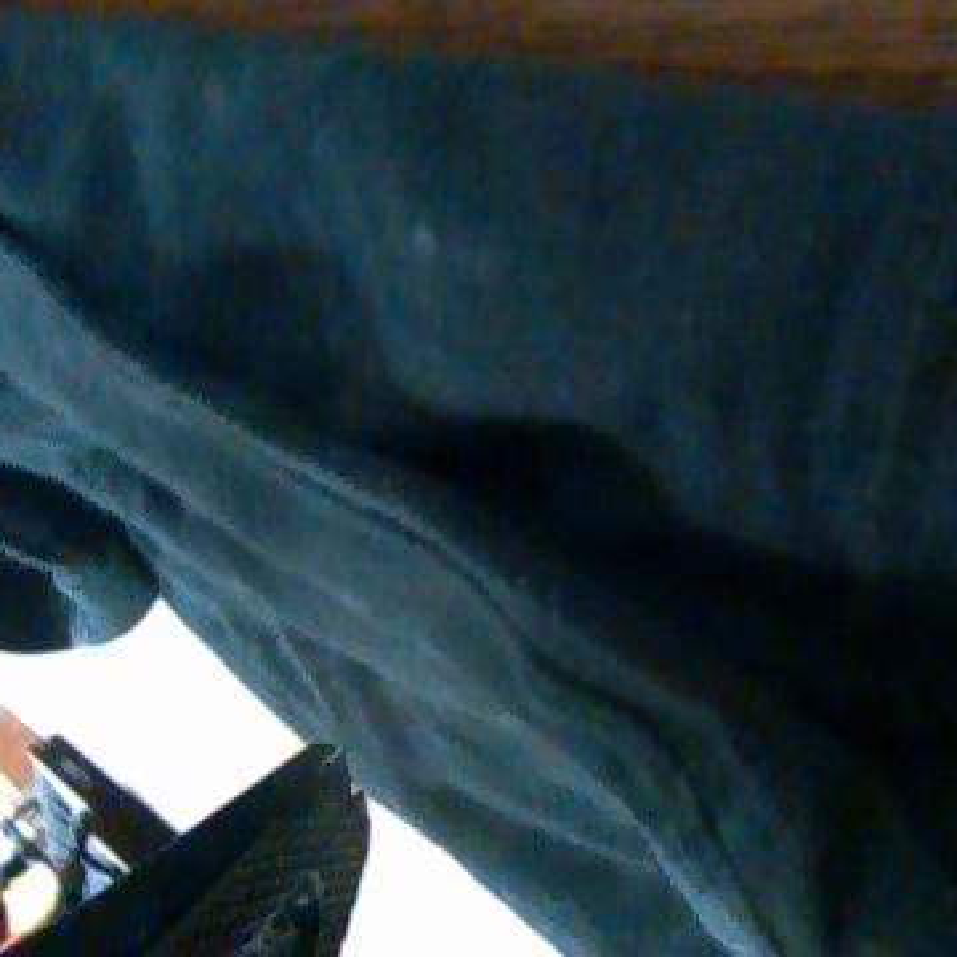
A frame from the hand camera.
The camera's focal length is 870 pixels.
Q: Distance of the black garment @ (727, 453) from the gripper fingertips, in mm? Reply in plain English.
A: The separation between the fingertips and the black garment @ (727, 453) measures 45 mm.
